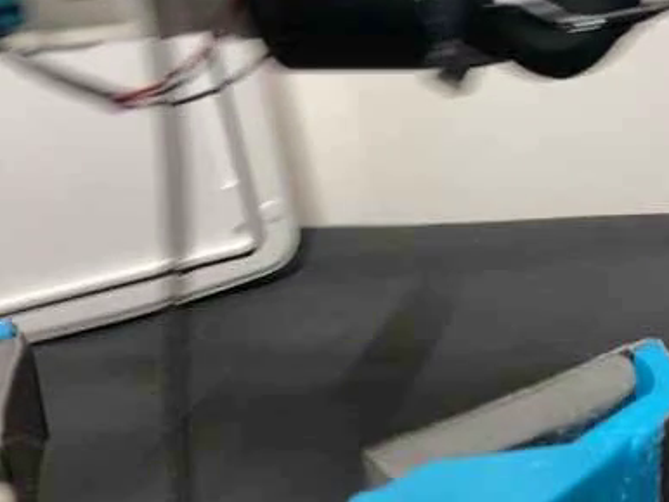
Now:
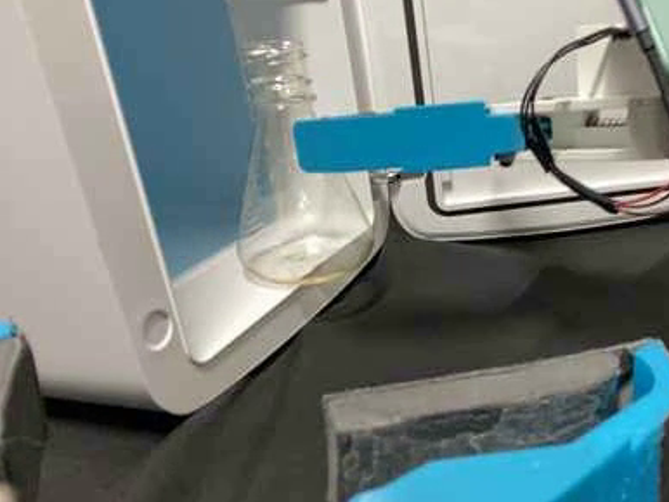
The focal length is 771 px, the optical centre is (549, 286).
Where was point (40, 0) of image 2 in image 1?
out of view
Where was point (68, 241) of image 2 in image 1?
out of view
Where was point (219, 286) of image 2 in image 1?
out of view
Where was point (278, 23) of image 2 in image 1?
out of view
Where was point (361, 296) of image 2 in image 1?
out of view
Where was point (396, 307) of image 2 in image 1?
out of view
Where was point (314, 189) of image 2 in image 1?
out of view
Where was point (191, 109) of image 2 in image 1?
out of view
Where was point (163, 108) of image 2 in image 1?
out of view
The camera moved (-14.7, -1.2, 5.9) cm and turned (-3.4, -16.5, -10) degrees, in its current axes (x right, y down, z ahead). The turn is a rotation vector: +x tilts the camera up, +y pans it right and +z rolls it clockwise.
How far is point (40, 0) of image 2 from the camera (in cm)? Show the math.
Same point in image 1: out of view, so can't triangulate
Depth ≈ 31.0 cm
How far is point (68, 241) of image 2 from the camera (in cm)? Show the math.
Same point in image 1: out of view, so can't triangulate
Depth ≈ 34.9 cm
